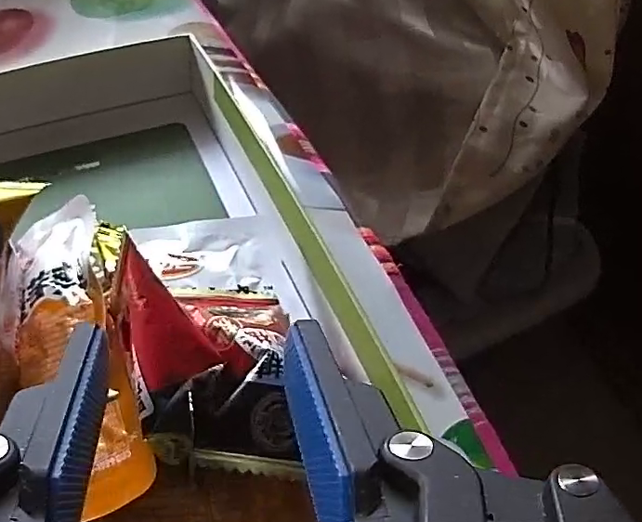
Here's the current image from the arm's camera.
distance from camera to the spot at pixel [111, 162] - 24.1 centimeters
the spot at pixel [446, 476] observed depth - 8.0 centimeters
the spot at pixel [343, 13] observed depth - 52.5 centimeters
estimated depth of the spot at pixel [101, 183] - 23.2 centimeters
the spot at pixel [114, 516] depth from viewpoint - 12.7 centimeters
